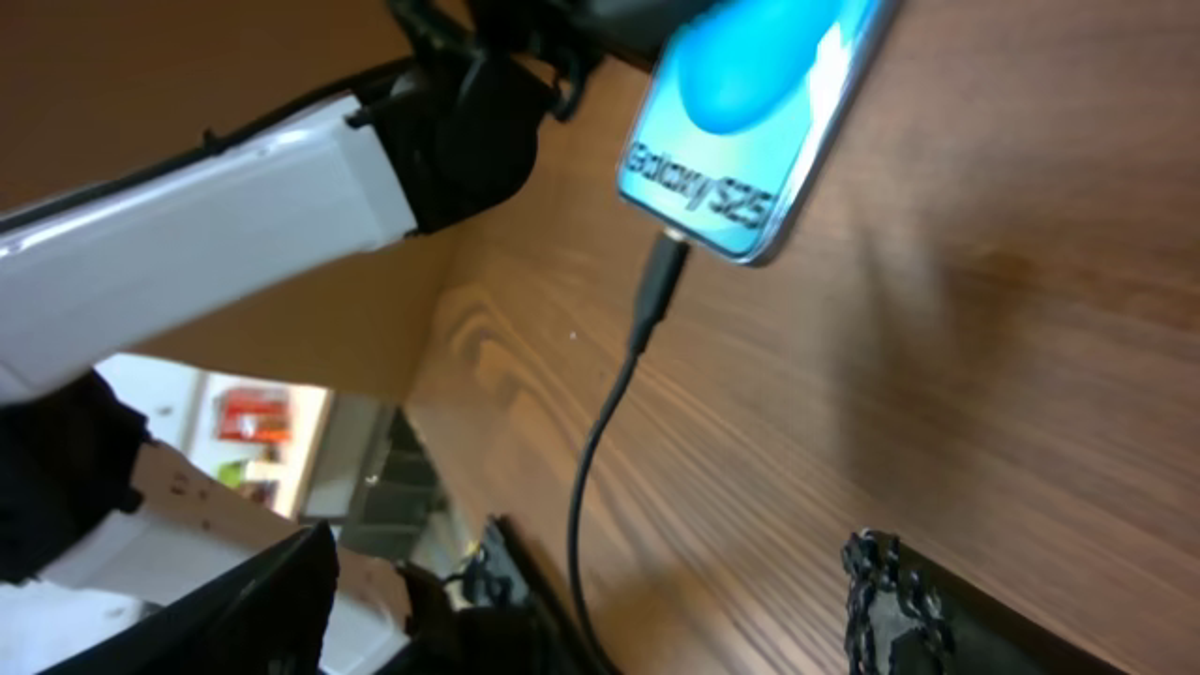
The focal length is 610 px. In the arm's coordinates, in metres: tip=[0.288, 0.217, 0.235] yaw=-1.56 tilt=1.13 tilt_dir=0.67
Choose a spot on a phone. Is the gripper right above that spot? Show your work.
Phone: pixel (760, 68)
Where the gripper would land: (1098, 566)
Error right in the image: about 0.014 m (measured parallel to the ground, though from here the point appears left of the landing spot)
Error up in the image: about 0.111 m
Image right, in the arm's axes = (cos(yaw), sin(yaw)) = (cos(-1.56), sin(-1.56)) = (0.011, -1.000)
Image up, in the arm's axes = (-sin(yaw), cos(yaw)) = (1.000, 0.011)
Move = error right * image right + error up * image up = 0.014 * (0.011, -1.000) + 0.111 * (1.000, 0.011) = (0.111, -0.013) m
Target = tip + move = (0.288, 0.217) + (0.111, -0.013) = (0.399, 0.204) m
Length of the move = sqrt(0.111^2 + (-0.013)^2) = 0.112 m
Lined up (within 0.02 m)? 0.112 >= 0.02, so no
